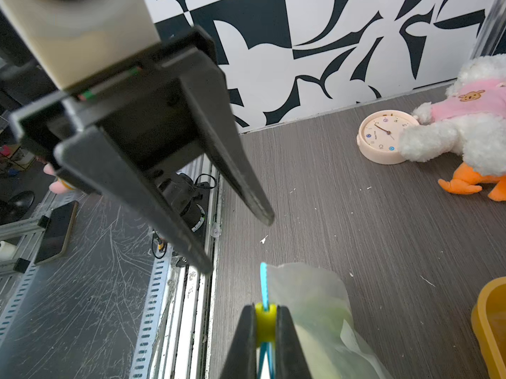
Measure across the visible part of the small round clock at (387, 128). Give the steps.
Actual span ≈ 13.1 cm
Opposite edges: (375, 162), (395, 110)
Apparent span = √((395 − 375)² + (162 − 110)²) = 56 px
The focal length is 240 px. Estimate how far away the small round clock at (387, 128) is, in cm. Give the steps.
Depth = focal length × actual span / apparent span = 240 × 13.1 / 56 = 56.1 cm
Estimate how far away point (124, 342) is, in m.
0.45
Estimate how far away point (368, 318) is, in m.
0.38
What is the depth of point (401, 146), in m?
0.45
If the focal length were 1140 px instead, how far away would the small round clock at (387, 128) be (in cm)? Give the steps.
Depth = focal length × actual span / apparent span = 1140 × 13.1 / 56 = 266.7 cm
